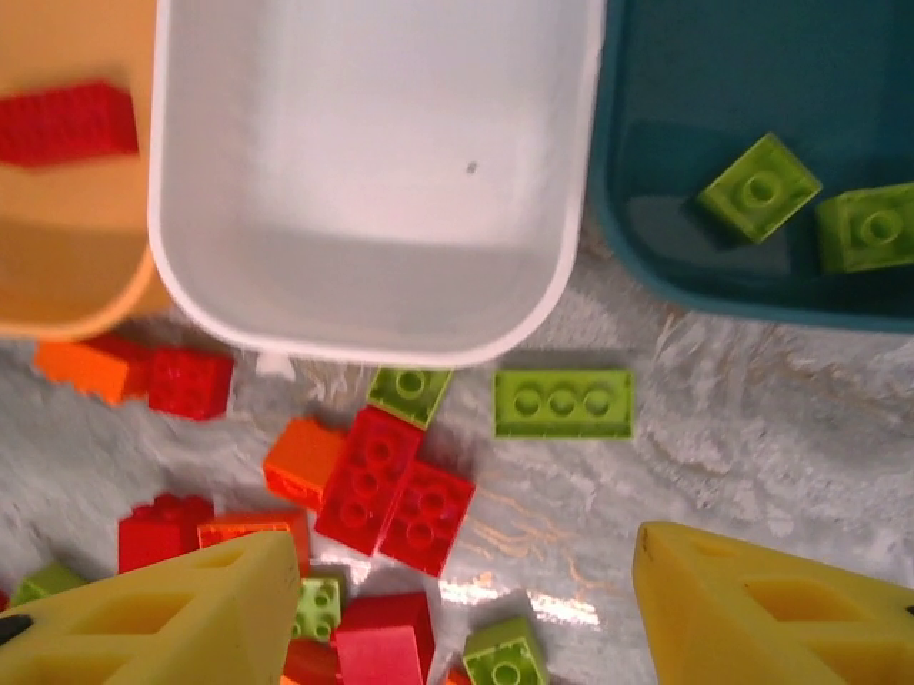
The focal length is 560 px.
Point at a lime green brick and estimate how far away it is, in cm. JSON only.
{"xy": [503, 655], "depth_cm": 26.0}
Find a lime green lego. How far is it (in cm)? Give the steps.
Position in the image: (766, 186)
Opposite edges: (726, 223), (797, 158)
Size in pixels = sqrt((797 - 726)^2 + (223 - 158)^2) = 96 px
Actual size: about 3.8 cm
Depth = focal length * actual size / size in pixels = 560 * 3.8 / 96 = 22.2 cm
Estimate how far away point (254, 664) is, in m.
0.076
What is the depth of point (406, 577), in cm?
28.2
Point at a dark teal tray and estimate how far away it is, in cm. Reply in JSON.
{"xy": [703, 77], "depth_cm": 24.8}
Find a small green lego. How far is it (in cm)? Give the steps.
Position in the image: (864, 224)
Opposite edges: (863, 190), (873, 268)
Size in pixels = sqrt((873 - 863)^2 + (268 - 190)^2) = 79 px
Actual size: about 3.2 cm
Depth = focal length * actual size / size in pixels = 560 * 3.2 / 79 = 22.7 cm
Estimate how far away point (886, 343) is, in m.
0.249
